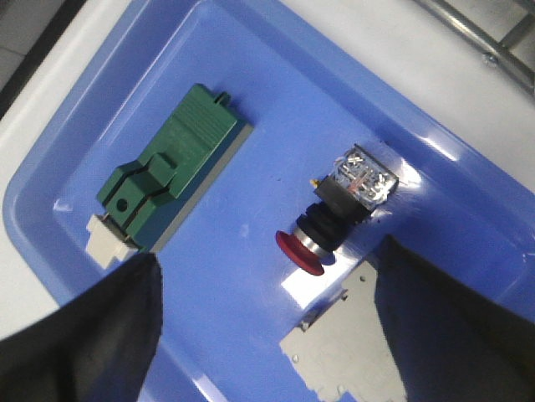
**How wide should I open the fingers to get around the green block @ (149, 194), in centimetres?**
Probably around 5.0 cm.

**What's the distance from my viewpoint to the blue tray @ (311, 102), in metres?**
0.277 m, roughly.

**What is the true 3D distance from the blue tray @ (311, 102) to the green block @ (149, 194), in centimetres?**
Roughly 12.3 cm.

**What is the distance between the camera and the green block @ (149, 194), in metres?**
I'd say 0.264 m.

